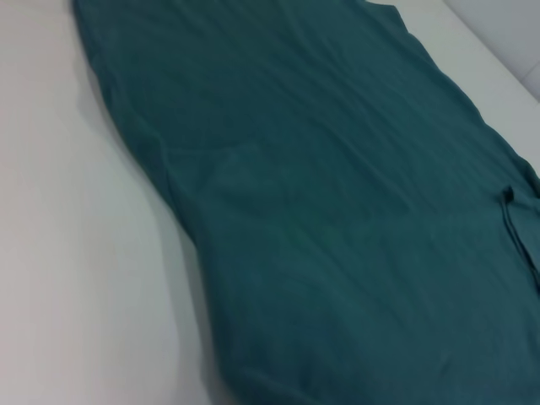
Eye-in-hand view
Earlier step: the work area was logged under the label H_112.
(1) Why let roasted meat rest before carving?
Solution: Resting helps the meat keep its juices when it is cut.
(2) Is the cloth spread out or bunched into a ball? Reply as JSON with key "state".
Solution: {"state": "spread out"}
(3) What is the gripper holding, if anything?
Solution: no gripper in view
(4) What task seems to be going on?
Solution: handling or folding laundry
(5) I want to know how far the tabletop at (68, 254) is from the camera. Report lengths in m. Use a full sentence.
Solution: The depth of the tabletop at (68, 254) is 0.23 m.
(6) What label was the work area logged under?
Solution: H_112
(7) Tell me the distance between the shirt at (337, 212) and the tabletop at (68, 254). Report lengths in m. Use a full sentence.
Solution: The actual distance between the shirt at (337, 212) and the tabletop at (68, 254) is close to 0.19 m.
